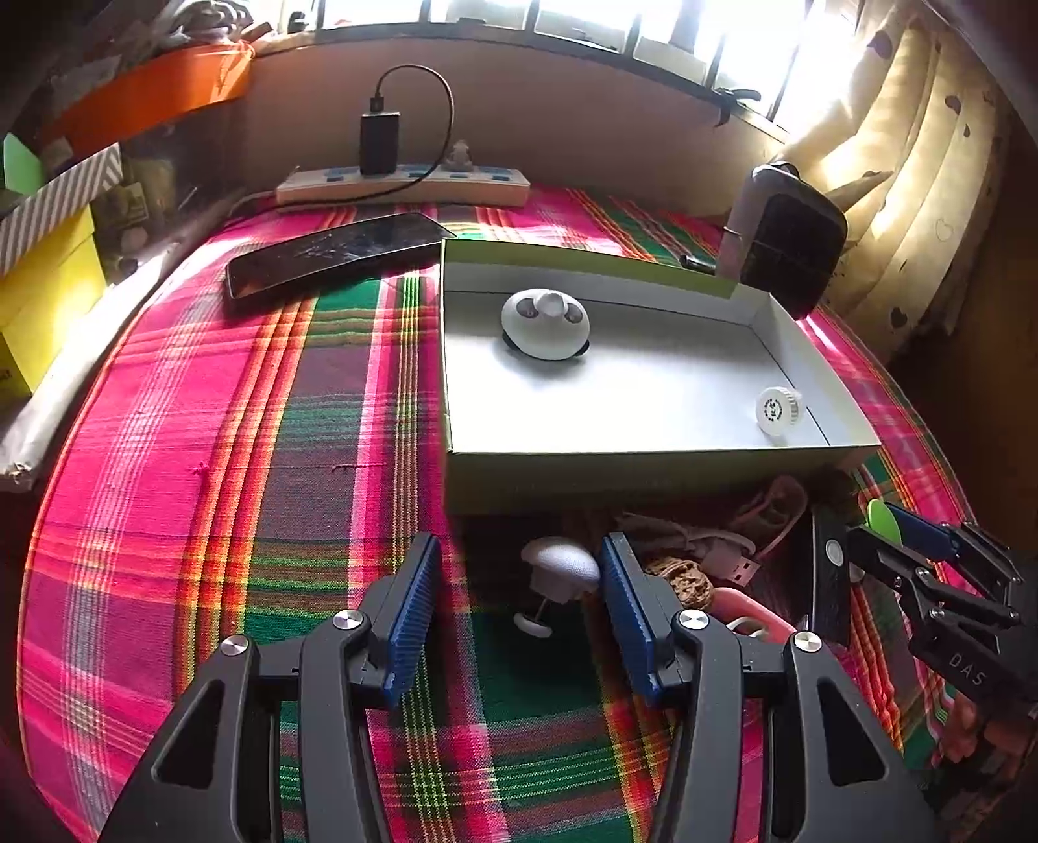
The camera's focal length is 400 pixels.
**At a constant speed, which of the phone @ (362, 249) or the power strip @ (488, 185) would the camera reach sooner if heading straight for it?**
the phone

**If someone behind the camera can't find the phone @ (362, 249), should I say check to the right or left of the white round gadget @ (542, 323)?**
left

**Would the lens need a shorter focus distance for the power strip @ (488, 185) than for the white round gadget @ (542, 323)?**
no

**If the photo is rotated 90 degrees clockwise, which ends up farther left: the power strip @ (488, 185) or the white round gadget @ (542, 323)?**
the white round gadget

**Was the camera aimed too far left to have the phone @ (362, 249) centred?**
no

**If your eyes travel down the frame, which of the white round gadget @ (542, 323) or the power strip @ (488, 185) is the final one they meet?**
the white round gadget

